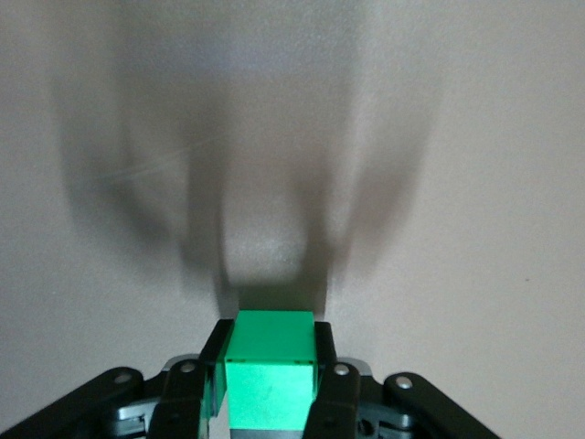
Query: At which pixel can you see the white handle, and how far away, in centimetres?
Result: No white handle in view, so I can't say.
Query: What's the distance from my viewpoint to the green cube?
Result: Somewhere near 12.2 centimetres.
